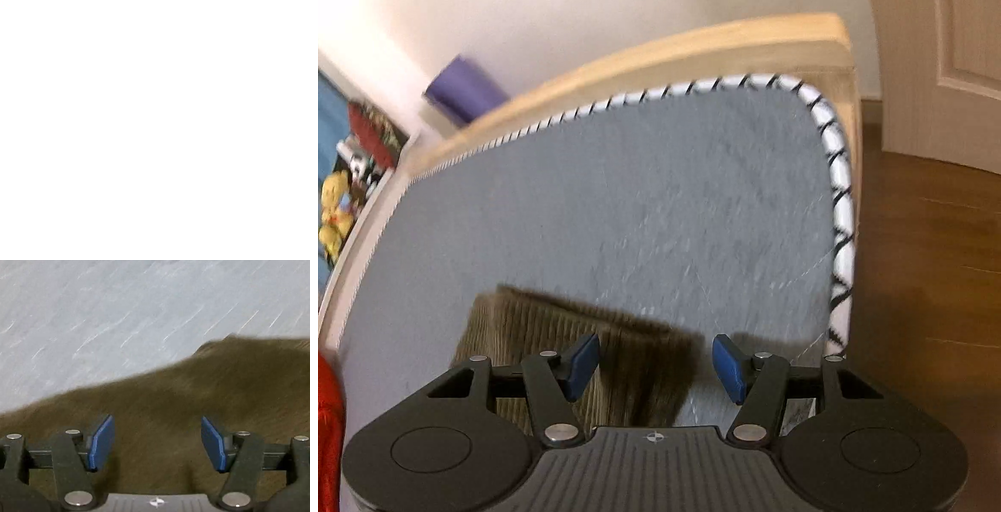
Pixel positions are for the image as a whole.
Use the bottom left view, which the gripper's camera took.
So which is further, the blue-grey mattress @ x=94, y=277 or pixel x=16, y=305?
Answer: The blue-grey mattress @ x=94, y=277
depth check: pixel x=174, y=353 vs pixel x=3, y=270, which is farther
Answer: Pixel x=3, y=270
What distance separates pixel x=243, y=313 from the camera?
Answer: Around 36.6 centimeters
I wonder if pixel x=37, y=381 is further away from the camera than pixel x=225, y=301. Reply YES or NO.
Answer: NO
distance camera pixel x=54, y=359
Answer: Around 28.5 centimeters
